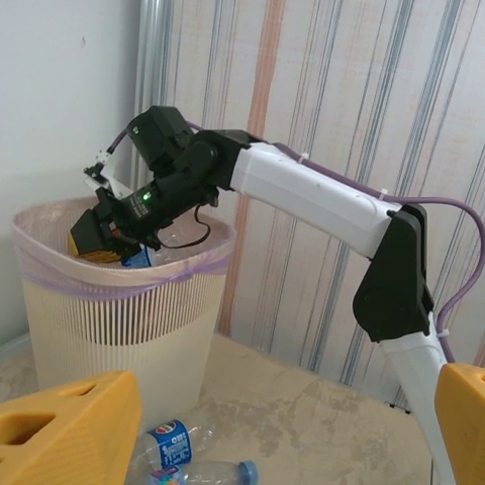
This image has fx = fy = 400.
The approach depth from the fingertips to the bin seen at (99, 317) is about 28.7 centimeters.
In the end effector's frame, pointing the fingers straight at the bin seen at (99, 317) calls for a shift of 20.7 centimeters to the left and 20.0 centimeters down.
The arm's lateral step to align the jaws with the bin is 20.7 centimeters to the left.
